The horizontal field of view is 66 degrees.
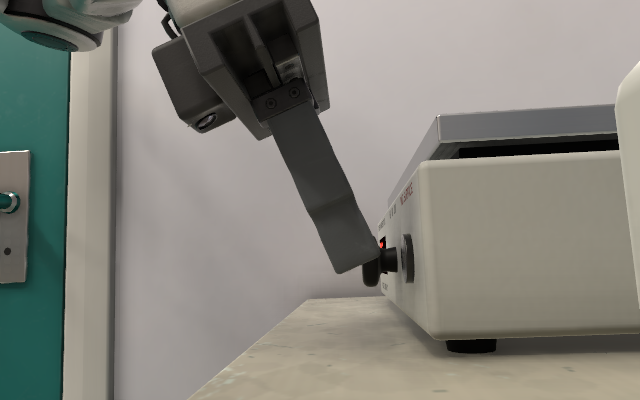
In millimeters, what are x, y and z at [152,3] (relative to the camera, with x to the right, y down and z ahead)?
(-196, -230, 579)

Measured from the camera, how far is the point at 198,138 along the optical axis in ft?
1.818

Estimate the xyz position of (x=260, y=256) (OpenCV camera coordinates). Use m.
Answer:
(-0.064, 0.061, 0.533)

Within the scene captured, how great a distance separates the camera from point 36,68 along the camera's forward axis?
58.3cm

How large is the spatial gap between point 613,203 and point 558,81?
41.4 cm

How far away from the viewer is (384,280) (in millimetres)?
398

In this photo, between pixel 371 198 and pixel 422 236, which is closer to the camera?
pixel 422 236

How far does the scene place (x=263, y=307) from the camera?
526 millimetres

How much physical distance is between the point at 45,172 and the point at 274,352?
0.478m

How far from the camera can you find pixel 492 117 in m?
0.193

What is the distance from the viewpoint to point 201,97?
21.4 cm

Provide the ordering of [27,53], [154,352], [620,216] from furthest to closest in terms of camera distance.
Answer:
[27,53], [154,352], [620,216]

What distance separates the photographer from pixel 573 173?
7.04 inches

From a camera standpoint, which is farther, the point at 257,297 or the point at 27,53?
the point at 27,53

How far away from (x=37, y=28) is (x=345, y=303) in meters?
0.367

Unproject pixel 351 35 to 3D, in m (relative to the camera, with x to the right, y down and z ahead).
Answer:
(0.036, -0.186, 0.559)

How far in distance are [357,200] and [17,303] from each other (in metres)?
0.393

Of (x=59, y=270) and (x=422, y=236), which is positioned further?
(x=59, y=270)

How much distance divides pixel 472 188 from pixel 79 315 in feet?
1.587

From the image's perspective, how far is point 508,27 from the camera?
54.9 centimetres

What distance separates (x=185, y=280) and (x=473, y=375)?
43.3 cm

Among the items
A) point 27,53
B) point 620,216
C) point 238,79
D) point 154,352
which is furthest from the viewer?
point 27,53

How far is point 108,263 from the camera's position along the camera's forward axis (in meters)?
0.532
